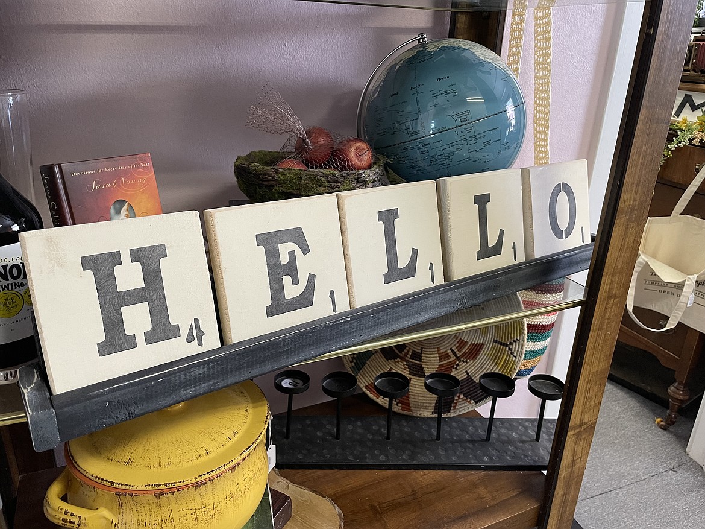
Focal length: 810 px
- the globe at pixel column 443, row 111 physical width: 22.1 centimeters
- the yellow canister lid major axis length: 22.4 centimeters
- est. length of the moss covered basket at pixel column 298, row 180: 18.8 centimeters
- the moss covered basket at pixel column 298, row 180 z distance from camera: 97.5 centimeters
